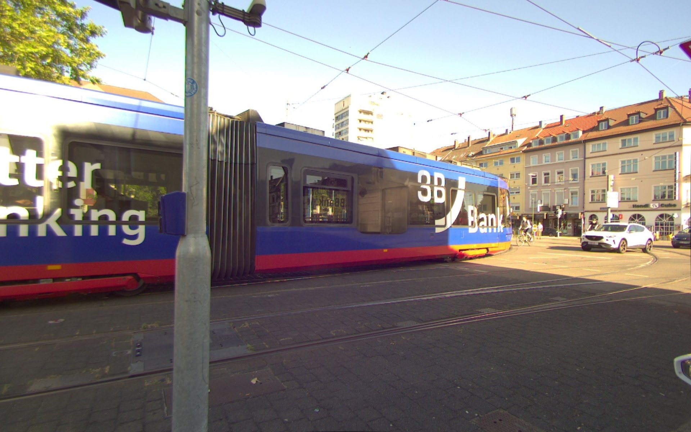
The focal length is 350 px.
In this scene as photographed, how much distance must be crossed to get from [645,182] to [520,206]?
18500mm

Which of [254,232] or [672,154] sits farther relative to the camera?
[672,154]

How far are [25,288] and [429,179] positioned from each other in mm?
9663

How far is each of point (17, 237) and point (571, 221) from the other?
2590 inches

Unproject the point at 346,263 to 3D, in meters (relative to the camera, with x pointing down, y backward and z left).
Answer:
(1.07, -8.82, 0.03)

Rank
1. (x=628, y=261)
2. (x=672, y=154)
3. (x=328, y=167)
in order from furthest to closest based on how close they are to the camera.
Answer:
(x=672, y=154)
(x=628, y=261)
(x=328, y=167)

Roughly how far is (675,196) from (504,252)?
4625cm

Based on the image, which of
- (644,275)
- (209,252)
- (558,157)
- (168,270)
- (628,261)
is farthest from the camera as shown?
(558,157)

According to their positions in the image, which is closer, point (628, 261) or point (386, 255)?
point (386, 255)

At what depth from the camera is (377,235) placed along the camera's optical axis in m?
9.44

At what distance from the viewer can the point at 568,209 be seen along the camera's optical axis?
182 feet

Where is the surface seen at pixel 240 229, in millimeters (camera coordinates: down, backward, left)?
(202, -7034, 2126)

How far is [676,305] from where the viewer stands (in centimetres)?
603

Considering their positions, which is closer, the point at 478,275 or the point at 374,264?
the point at 478,275

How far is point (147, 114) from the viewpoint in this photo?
594 centimetres

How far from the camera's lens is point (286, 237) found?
7549 mm

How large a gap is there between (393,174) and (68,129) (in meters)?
7.23

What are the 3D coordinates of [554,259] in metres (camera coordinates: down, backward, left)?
(1.44, -13.09, -7.64)

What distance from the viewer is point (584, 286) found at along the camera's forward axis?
25.3 ft

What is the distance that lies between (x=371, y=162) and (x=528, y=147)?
62042 mm

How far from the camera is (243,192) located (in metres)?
7.10

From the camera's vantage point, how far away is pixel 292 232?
7674 mm

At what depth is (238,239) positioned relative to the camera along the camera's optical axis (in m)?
6.99
